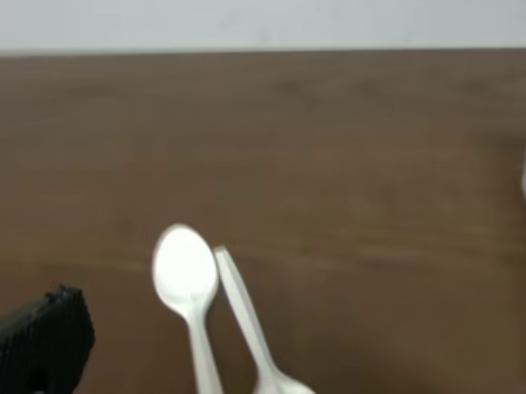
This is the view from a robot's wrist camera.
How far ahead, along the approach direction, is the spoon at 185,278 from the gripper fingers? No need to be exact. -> 16 cm
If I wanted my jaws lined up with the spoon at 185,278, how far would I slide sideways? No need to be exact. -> 8 cm left
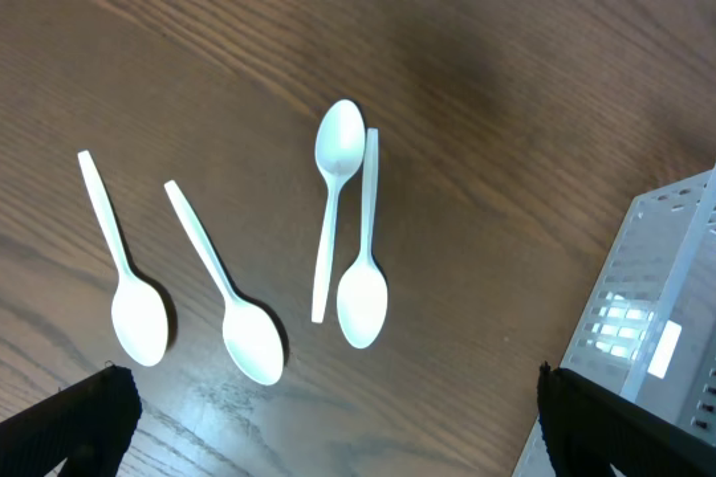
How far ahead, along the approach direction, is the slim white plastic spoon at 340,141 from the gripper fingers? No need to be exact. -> 26 cm
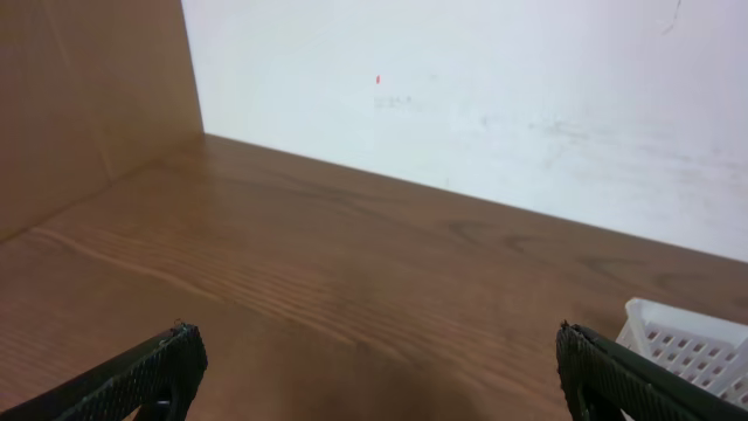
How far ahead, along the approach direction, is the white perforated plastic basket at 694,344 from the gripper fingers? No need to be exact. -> 19 cm
